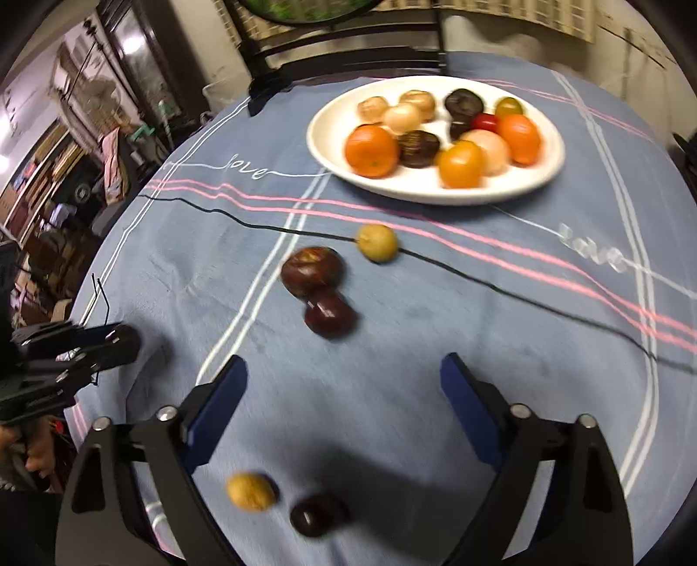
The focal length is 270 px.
Grasp planning: width of the small yellow fruit near (377, 243) in mm? It's about 28 millimetres across.
Which is farther out, the black chair or the white plate? The black chair is the more distant one.
how wide the large brown fruit near (312, 270) is in mm? Around 43 millimetres across.
Which is farther from the spot the photo was taken from, the large brown fruit near (312, 270) or the blue cloth? The large brown fruit is deeper.
Can I get the width of the dark red fruit near (330, 315) in mm? roughly 28 millimetres
